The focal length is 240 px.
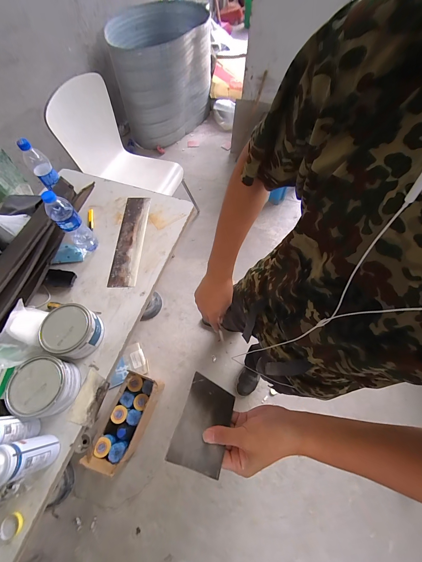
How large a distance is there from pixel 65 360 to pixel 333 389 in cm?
64.2

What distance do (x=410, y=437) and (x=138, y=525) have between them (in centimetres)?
124.0

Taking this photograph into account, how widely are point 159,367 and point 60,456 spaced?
740mm

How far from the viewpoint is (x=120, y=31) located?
1.882 metres

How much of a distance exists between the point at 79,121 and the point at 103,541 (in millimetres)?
1849

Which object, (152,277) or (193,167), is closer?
(152,277)

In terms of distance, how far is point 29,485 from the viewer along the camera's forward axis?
535 mm

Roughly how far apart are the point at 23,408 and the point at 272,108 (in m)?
0.745

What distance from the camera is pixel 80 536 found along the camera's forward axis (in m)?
1.009

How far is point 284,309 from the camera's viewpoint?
0.447 meters

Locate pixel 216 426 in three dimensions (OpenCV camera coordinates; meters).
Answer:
(0.007, 0.207, 0.342)

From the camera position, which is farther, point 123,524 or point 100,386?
point 123,524

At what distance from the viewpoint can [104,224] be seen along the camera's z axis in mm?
849

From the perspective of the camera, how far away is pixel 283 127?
0.990ft

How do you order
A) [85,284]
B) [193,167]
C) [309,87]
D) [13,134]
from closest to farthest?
[309,87], [85,284], [13,134], [193,167]

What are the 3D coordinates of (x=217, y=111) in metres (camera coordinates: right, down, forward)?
(0.063, -1.551, 2.191)

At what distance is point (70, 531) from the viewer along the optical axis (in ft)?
3.331

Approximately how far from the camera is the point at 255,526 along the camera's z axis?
1.051m

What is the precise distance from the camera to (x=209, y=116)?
2235 mm

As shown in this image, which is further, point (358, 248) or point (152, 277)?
point (152, 277)

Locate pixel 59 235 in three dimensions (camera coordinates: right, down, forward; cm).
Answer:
(-44.8, -13.4, 71.1)

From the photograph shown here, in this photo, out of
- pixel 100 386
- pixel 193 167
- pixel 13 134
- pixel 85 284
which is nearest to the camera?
pixel 100 386

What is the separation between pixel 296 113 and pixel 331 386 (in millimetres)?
490
